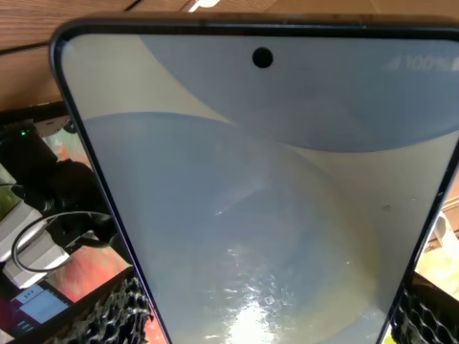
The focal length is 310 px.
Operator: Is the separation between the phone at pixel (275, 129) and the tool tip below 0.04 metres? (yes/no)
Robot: no
